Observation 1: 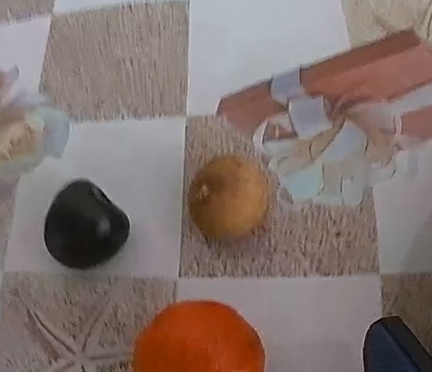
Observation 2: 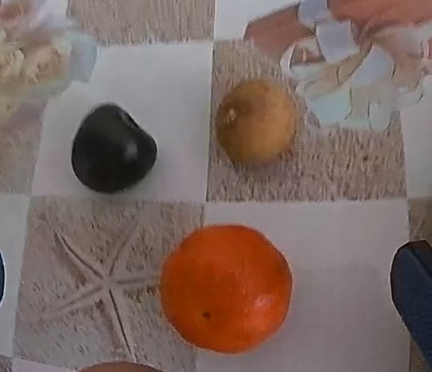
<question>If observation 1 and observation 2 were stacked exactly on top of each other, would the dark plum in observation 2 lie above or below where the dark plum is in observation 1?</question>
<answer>above</answer>
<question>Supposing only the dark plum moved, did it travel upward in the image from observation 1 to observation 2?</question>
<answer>yes</answer>
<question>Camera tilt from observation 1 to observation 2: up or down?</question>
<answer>down</answer>
